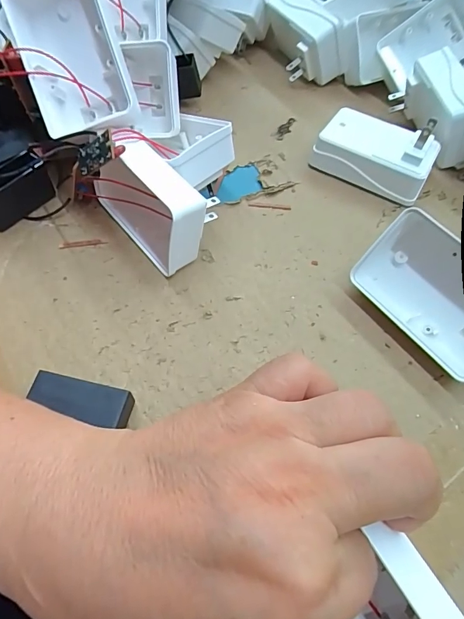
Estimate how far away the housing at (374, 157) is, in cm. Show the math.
Edges: (325, 126), (431, 170)
Physical size ≈ 8.9 cm
Apparent size = √((431 − 325)² + (170 − 126)²) = 115 px
Focal length ≈ 380 px
Depth = focal length × physical size / apparent size = 380 × 8.9 / 115 = 29.4 cm
